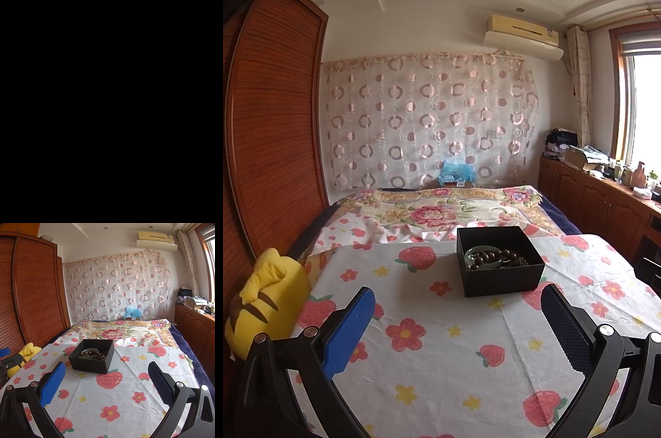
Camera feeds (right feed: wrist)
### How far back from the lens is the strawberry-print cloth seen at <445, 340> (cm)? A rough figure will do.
24

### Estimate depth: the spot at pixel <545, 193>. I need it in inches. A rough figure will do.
84

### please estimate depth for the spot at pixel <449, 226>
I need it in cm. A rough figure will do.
110

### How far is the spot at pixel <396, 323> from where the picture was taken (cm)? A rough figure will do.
27

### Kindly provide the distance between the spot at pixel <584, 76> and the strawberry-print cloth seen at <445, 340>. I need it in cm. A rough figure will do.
250

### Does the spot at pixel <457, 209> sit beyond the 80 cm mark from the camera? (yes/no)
yes

